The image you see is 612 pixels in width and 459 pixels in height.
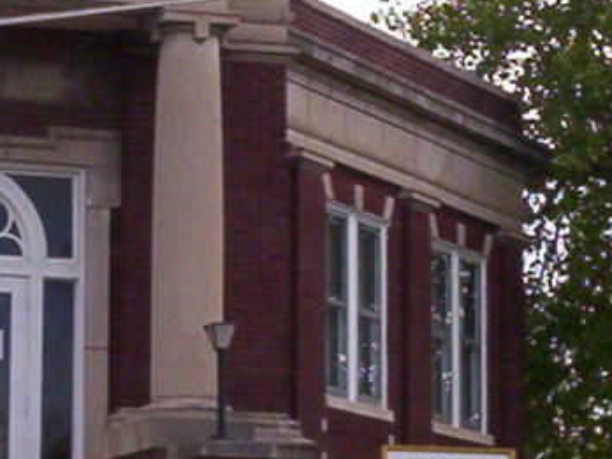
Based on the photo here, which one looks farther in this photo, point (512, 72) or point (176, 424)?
point (512, 72)

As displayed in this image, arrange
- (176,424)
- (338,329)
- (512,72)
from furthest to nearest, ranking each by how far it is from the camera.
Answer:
(512,72) > (338,329) > (176,424)

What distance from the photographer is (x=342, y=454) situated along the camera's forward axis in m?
32.8

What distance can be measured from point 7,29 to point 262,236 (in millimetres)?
3031

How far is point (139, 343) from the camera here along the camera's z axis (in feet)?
93.0

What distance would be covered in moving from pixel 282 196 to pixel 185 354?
2.41 m

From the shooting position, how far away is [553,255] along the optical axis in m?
37.9

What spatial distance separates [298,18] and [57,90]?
4.25 m

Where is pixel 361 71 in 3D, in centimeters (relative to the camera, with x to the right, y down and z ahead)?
(58, -167, 3306)

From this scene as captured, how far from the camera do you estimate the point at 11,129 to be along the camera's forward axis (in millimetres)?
28527

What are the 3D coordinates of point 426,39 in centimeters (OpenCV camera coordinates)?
(165, -260, 4292)

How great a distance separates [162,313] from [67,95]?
266cm

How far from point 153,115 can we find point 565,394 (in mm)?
11117

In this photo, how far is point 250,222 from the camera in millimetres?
28735

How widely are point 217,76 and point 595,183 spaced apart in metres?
9.70

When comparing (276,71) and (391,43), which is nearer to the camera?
(276,71)

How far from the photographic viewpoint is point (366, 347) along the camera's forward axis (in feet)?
112

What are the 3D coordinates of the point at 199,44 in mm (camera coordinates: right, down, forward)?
(-935, -1624, 27470)

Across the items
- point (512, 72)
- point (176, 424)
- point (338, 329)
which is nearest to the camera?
point (176, 424)

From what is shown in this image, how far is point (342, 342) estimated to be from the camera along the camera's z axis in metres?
33.4

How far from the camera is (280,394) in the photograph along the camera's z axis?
2901 cm

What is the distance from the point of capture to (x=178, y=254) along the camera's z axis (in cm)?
2726
